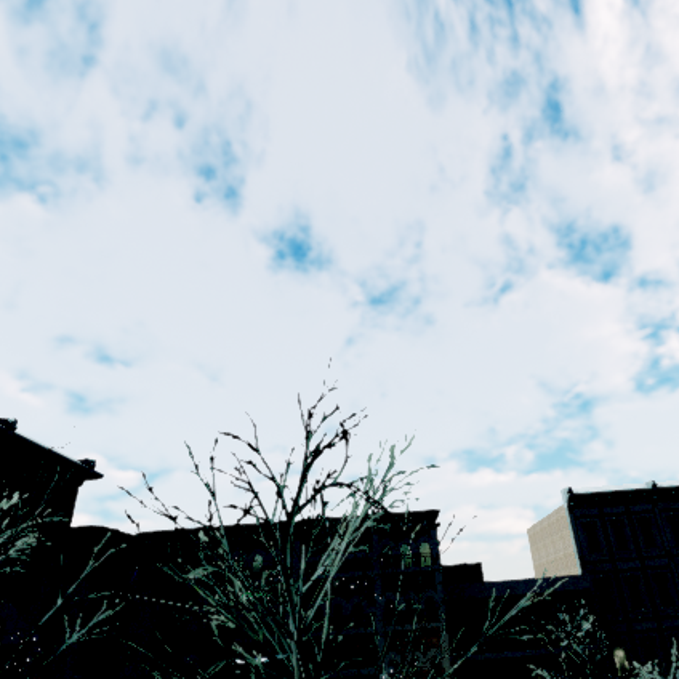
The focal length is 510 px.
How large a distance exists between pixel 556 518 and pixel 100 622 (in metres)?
31.0

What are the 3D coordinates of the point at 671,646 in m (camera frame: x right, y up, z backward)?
(17.63, -16.21, -24.75)

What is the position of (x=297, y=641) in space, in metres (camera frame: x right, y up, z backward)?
(-0.40, -3.23, -5.48)

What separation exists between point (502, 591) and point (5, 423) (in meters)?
23.5

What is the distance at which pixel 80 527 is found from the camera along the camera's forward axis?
35.8 ft

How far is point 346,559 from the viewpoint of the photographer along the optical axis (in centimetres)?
2574

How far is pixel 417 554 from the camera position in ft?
83.3

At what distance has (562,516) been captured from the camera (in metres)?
32.0

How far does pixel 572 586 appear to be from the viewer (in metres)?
25.6

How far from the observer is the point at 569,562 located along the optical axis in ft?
103

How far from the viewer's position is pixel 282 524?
88.5 ft

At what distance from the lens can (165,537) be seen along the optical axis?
2741 centimetres

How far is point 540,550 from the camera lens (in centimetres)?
3766

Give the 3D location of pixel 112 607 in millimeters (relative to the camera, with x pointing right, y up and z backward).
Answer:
(-4304, -5261, -10490)
